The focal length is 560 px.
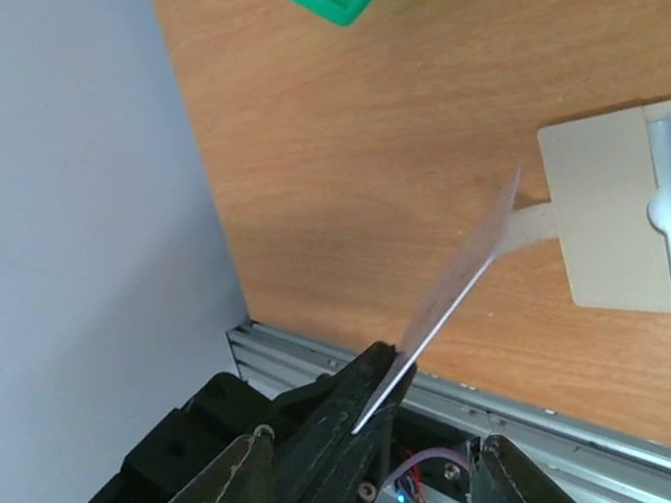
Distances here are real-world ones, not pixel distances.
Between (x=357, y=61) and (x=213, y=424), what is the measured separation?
11.09 inches

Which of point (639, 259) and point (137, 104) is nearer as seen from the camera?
point (639, 259)

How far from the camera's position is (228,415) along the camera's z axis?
0.20m

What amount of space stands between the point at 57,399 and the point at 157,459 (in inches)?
20.95

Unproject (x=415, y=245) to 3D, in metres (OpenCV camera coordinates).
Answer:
(0.060, -0.005, 0.412)

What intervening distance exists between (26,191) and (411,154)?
17.49 inches

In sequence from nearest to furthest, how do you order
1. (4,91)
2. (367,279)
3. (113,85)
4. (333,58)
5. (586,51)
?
(586,51) < (333,58) < (367,279) < (4,91) < (113,85)

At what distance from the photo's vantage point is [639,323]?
0.29m

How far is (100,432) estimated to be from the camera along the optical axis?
2.212 feet

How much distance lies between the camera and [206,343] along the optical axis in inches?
29.48

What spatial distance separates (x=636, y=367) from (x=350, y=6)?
0.27 m

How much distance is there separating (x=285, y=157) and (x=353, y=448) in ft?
1.30

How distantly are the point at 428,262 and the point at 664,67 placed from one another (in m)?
0.20

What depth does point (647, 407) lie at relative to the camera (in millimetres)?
305

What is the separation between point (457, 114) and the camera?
1.117 ft

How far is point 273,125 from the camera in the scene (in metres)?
0.50

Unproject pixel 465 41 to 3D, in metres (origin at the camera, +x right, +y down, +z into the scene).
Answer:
(0.075, -0.120, 0.318)

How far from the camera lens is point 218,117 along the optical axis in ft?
1.90

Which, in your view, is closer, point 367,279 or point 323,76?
point 323,76

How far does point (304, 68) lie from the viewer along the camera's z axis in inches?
17.37

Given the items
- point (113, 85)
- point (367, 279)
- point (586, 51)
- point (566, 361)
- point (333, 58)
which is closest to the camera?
point (586, 51)

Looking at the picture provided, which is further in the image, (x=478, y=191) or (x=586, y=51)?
(x=478, y=191)

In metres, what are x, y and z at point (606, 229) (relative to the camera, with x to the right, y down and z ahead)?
(0.141, -0.012, 0.283)
